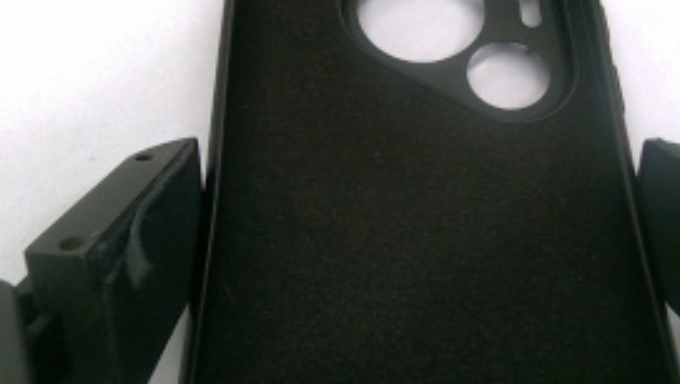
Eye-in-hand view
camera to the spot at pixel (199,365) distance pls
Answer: about 7.9 cm
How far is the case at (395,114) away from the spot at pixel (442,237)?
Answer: about 2.4 cm
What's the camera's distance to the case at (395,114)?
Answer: about 9.5 cm
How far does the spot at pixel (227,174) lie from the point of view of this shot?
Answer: about 9.1 cm
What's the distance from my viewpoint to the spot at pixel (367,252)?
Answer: about 8.5 cm
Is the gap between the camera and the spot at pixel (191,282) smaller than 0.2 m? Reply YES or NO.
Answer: YES
